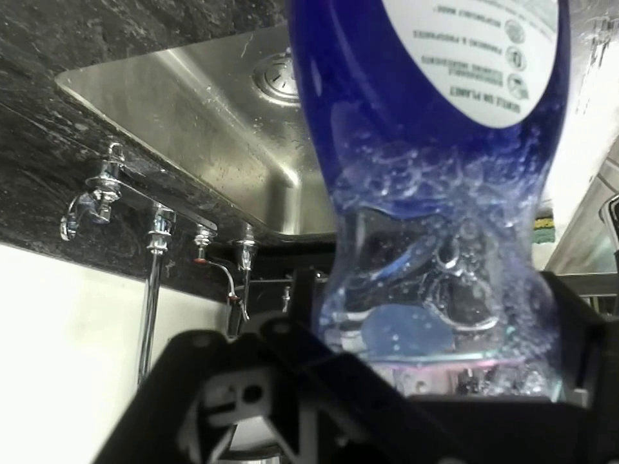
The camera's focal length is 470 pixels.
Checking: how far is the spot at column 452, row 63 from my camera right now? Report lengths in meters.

0.154 m.

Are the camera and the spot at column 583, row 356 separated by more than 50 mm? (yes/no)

Yes.

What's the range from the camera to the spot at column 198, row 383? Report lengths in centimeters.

9.9 cm.

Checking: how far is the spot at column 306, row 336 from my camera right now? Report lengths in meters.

0.116 m.

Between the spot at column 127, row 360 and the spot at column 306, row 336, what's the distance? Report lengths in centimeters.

61.8 cm.

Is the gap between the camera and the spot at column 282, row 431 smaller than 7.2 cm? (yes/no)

No.

